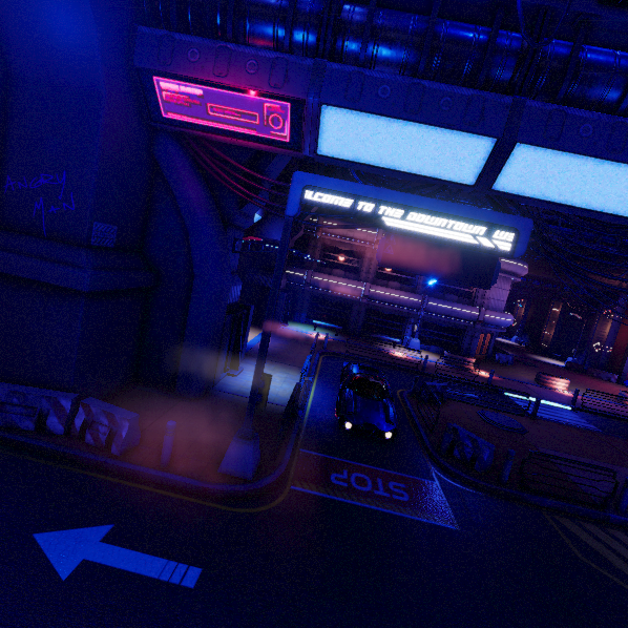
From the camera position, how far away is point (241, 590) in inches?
224

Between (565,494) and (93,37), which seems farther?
(565,494)

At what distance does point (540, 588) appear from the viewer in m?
6.99

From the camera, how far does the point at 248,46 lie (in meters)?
8.46

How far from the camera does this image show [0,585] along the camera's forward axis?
5.06m

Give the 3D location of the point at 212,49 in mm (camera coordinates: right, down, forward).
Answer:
(-2587, -6777, 8520)

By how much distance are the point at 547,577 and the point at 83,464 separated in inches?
416

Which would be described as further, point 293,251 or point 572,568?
point 293,251

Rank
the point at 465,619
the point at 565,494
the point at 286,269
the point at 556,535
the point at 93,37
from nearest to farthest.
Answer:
1. the point at 465,619
2. the point at 93,37
3. the point at 556,535
4. the point at 565,494
5. the point at 286,269

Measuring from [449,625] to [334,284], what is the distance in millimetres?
24093

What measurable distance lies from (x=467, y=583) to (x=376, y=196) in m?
8.14

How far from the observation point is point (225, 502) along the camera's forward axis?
24.7 ft

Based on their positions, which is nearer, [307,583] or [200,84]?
[307,583]

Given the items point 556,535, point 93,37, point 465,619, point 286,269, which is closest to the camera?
point 465,619

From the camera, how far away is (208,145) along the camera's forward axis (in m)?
10.1

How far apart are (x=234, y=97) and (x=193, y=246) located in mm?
4439

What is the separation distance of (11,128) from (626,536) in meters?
19.8

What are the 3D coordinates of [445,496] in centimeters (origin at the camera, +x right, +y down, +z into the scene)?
(370, 509, 945)

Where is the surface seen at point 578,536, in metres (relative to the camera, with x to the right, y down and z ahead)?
(7.02, 5.89, 8.93)

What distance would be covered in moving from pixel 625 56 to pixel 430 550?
1251 cm

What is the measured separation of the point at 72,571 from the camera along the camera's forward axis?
546 cm

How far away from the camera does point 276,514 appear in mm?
7515

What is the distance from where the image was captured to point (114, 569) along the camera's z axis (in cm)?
562
